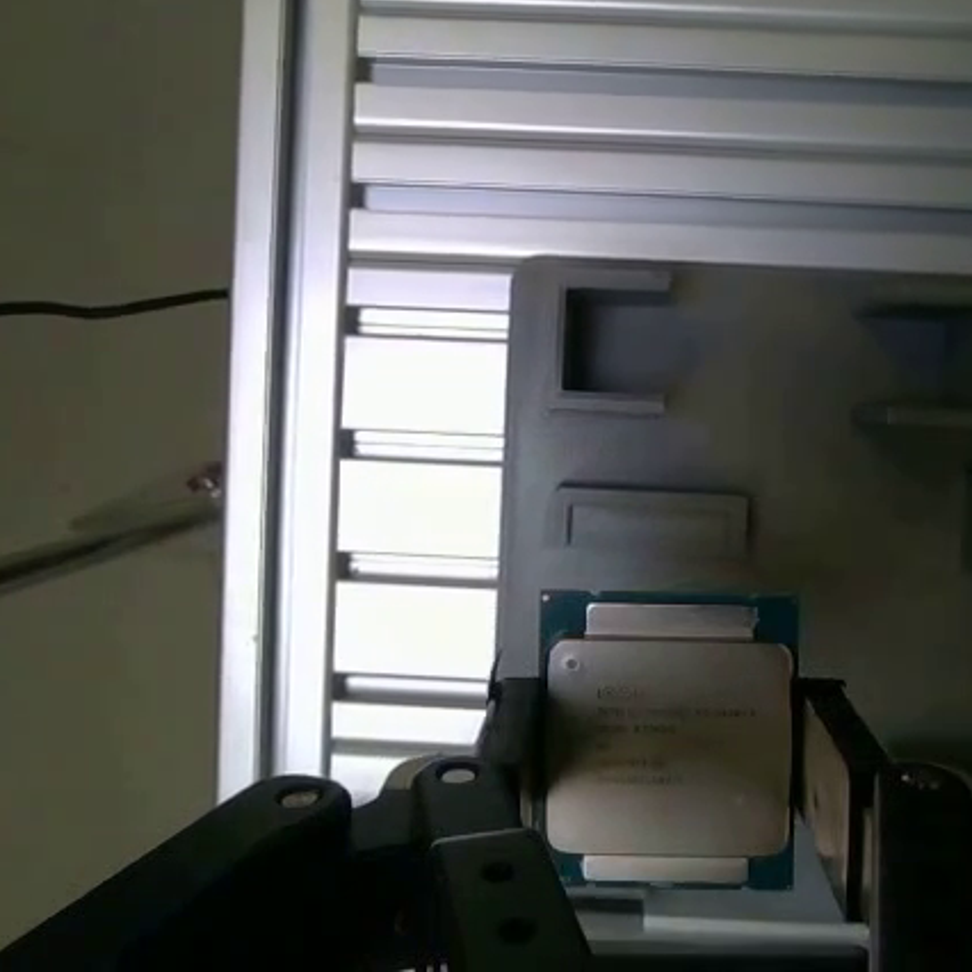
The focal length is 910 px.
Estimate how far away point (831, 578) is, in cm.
28.2
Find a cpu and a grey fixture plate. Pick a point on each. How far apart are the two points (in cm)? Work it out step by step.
Cpu: pixel (669, 726), depth ~ 15.4 cm
Grey fixture plate: pixel (870, 562), depth ~ 28.2 cm
Offset across the image ~ 7.4 cm
Depth offset = 28.2 - 15.4 = 12.8 cm
Straight-line distance = sqrt(offset across the image**2 + depth offset**2) = sqrt(7.4**2 + 12.8**2) = 14.8 cm
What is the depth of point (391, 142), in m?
0.287
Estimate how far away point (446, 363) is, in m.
0.289
